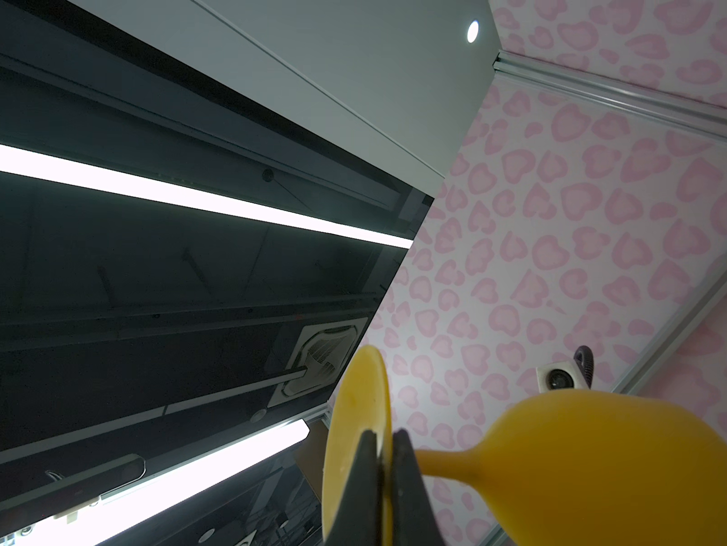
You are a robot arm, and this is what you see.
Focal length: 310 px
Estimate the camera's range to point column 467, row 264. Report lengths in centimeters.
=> 75.4 centimeters
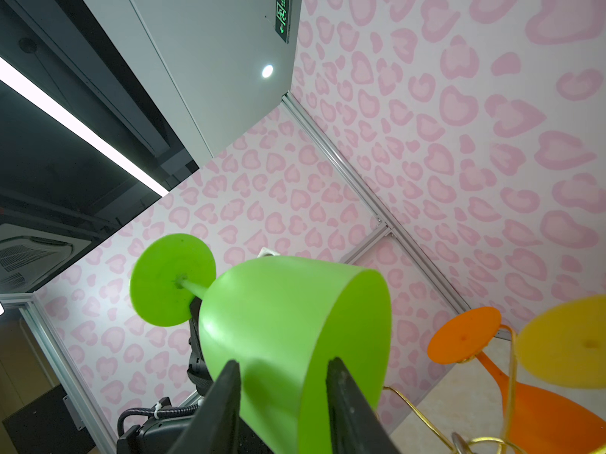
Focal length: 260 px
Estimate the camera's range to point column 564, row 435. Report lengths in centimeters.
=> 22.1 centimeters
